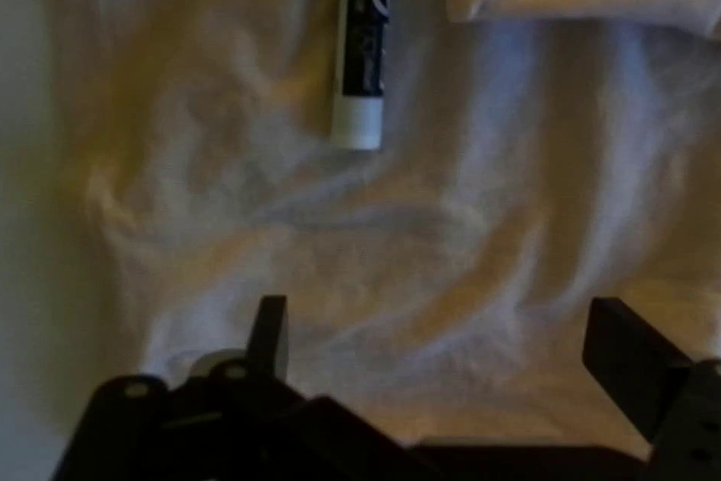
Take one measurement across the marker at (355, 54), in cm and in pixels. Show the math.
Real size ≈ 1.6 cm
Edges: (337, 54), (382, 56)
Apparent size = √((382 - 337)² + (56 - 54)²) = 45 px
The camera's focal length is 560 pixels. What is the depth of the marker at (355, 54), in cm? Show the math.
Depth = focal length · real size / apparent size = 560 · 1.6 / 45 = 19.9 cm
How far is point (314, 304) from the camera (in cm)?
23.9
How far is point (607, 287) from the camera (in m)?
0.227
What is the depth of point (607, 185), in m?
0.213
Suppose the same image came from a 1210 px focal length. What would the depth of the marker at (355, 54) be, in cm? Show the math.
Depth = focal length · real size / apparent size = 1210 · 1.6 / 45 = 43.0 cm
